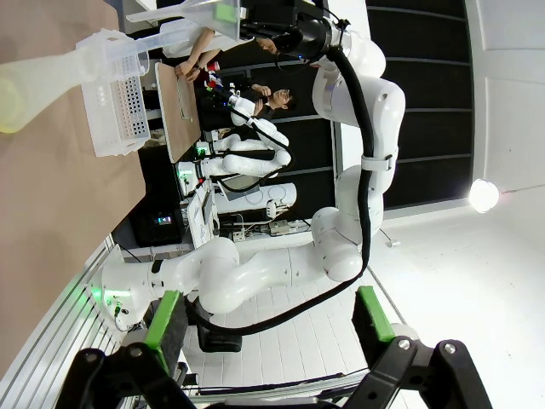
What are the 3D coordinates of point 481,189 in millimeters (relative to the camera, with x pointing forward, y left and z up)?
(2602, -2114, 206)

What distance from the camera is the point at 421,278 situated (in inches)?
148.11

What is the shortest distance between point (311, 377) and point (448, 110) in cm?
487.3

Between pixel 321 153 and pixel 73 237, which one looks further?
pixel 321 153

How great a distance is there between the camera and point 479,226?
4635 mm

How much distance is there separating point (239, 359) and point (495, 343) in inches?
109.33

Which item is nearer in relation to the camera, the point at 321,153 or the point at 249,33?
the point at 249,33

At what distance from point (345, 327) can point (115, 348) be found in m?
2.821

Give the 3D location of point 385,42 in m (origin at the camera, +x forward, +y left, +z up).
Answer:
(4.228, -1.833, 2.702)

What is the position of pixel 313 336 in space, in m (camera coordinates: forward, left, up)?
(3.057, -0.447, -1.340)

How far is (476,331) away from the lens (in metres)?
2.730

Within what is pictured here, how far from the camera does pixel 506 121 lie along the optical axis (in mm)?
3968

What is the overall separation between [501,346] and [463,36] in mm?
5088

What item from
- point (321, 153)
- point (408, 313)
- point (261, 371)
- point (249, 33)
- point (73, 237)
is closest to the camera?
point (249, 33)

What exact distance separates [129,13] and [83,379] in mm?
3740

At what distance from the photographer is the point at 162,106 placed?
1610 millimetres

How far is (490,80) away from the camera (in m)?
4.074

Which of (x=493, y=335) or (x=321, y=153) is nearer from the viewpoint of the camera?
(x=493, y=335)

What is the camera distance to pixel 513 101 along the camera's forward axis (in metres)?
3.640

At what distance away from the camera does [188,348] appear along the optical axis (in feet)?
9.733

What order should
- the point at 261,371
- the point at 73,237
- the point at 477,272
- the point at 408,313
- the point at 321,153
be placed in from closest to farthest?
the point at 73,237
the point at 261,371
the point at 408,313
the point at 477,272
the point at 321,153

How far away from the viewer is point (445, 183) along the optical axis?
530.2 cm

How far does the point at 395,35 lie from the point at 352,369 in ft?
15.793
